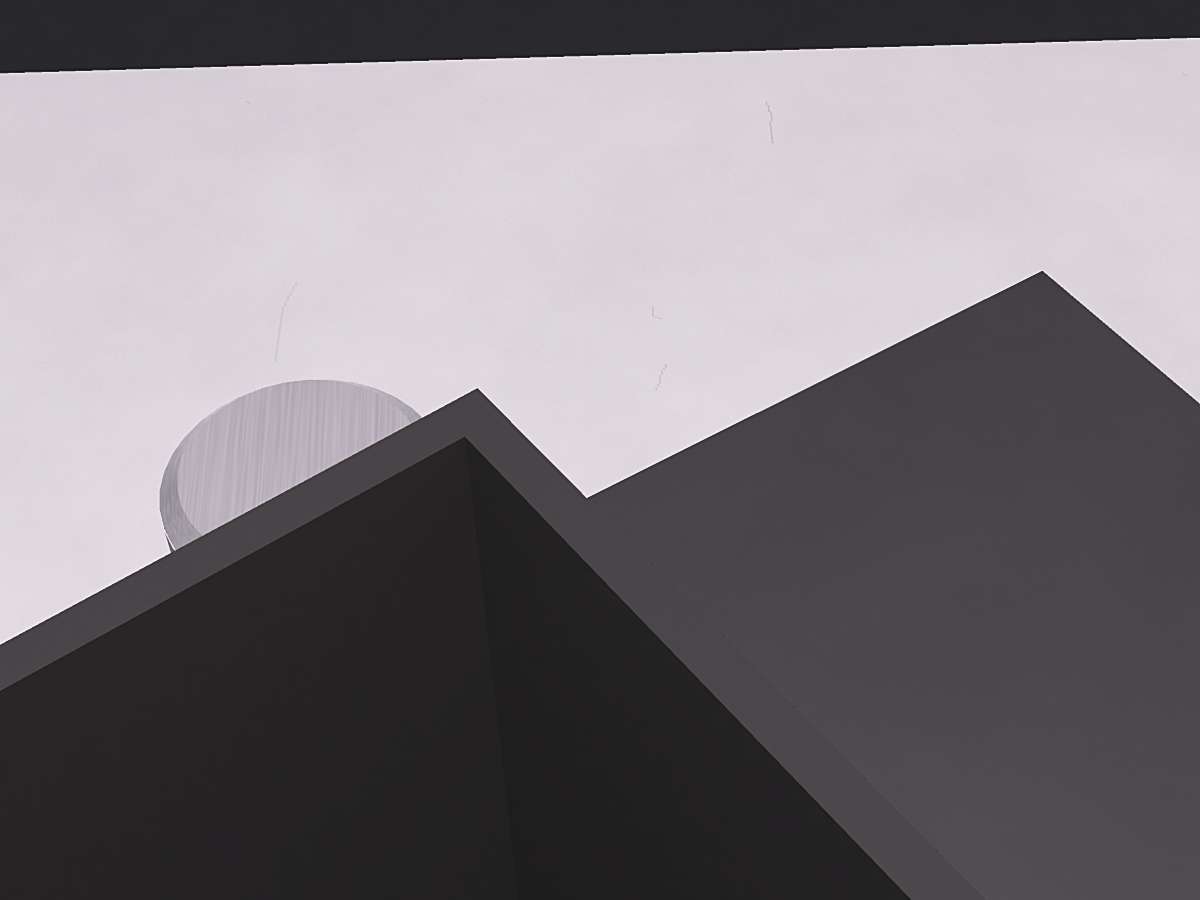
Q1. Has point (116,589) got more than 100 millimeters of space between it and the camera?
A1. yep

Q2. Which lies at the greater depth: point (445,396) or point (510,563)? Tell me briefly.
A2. Between point (510,563) and point (445,396), the one that lies farther from the camera is point (445,396).

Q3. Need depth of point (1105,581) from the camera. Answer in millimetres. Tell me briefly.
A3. The depth of point (1105,581) is 462 millimeters.

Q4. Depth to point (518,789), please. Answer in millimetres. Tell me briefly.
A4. The distance from the camera to point (518,789) is 392 millimeters.

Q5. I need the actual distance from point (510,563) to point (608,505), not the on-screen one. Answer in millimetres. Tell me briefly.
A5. The estimated distance from point (608,505) to point (510,563) is 150 millimeters.

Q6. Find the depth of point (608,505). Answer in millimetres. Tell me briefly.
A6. From where the picture was taken, point (608,505) is about 482 millimeters away.

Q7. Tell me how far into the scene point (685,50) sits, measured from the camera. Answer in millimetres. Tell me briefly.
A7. Point (685,50) is at a depth of 2079 millimeters.

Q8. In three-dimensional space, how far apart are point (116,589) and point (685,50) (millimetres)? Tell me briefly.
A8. The Euclidean distance from point (116,589) to point (685,50) measures 1836 millimeters.

